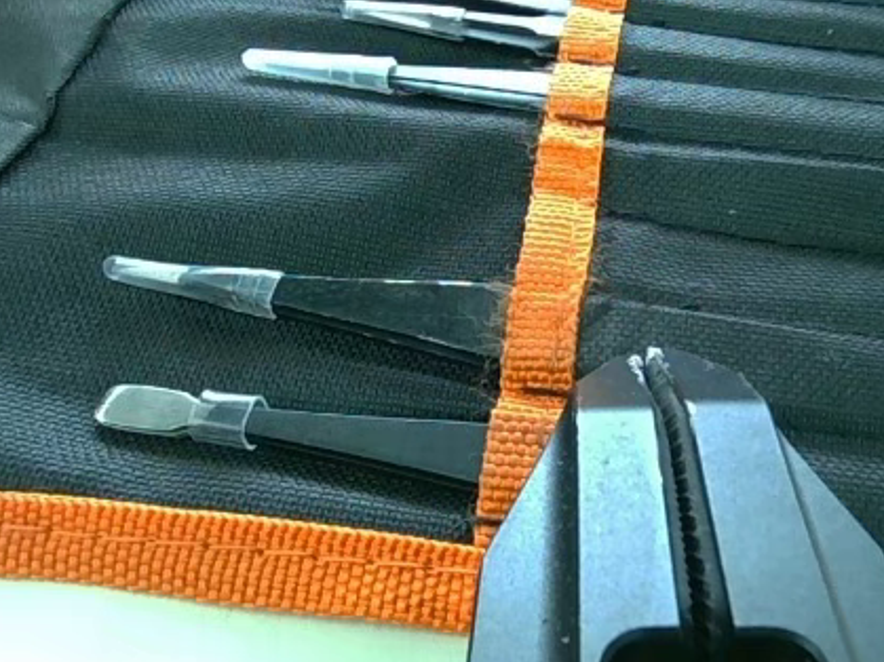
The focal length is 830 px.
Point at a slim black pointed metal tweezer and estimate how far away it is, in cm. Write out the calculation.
Position in the image: (437, 317)
Endpoints: (142, 288), (501, 324)
Size in pixels = sqrt((501 - 142)^2 + (324 - 288)^2) = 361 px
Real size: about 4.9 cm
Depth = focal length * real size / size in pixels = 830 * 4.9 / 361 = 11.3 cm
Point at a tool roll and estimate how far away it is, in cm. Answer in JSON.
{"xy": [775, 171], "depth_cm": 12.4}
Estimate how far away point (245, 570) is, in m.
0.092
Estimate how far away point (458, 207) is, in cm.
12.3
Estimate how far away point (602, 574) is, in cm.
6.1
